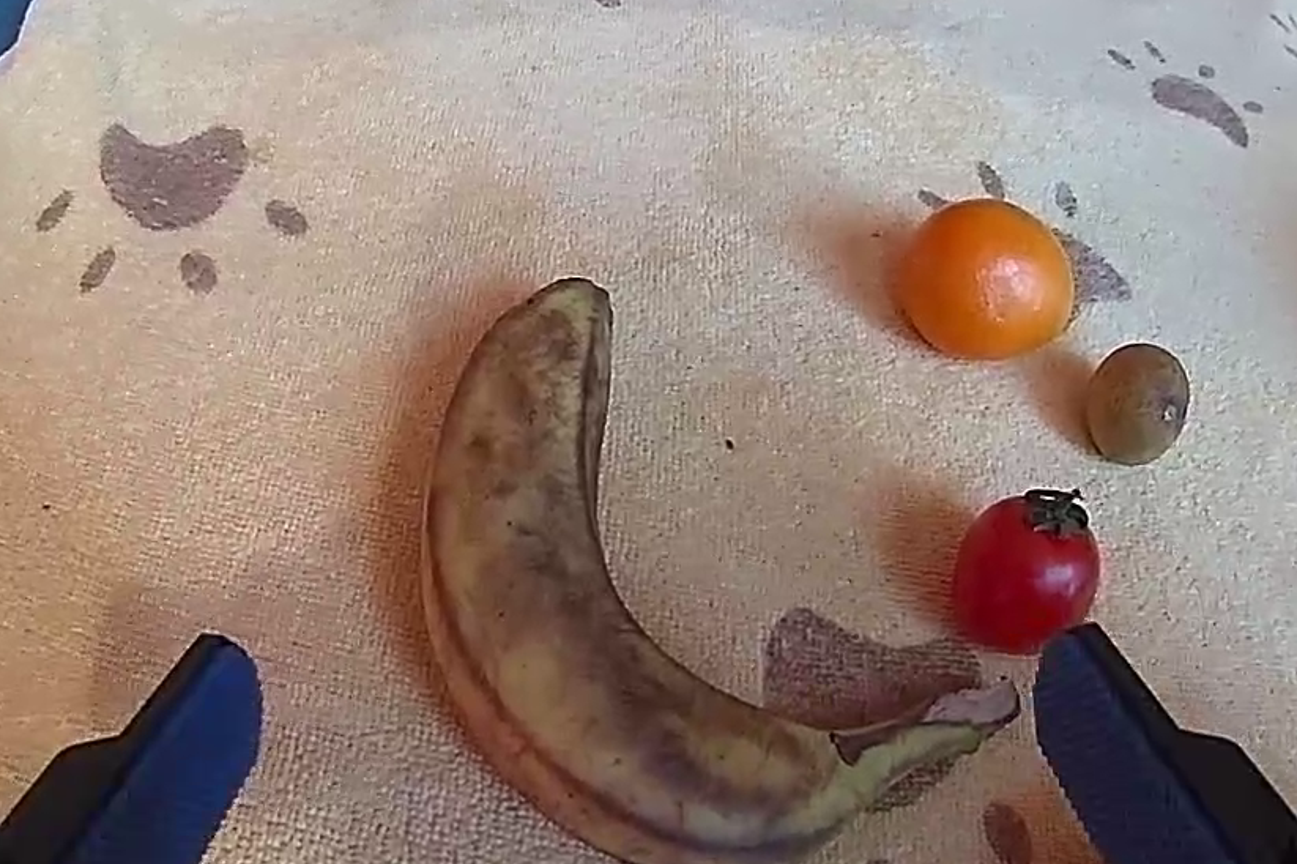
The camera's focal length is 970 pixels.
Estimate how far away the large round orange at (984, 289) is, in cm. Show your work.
Real size ≈ 3.6 cm
Opposite edges: (967, 200), (998, 357)
Size in the image = √((998 − 967)² + (357 − 200)²) = 160 px
Depth = focal length × real size / size in the image = 970 × 3.6 / 160 = 21.8 cm
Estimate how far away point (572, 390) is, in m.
0.171
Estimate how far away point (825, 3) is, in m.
0.313
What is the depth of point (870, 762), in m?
0.145
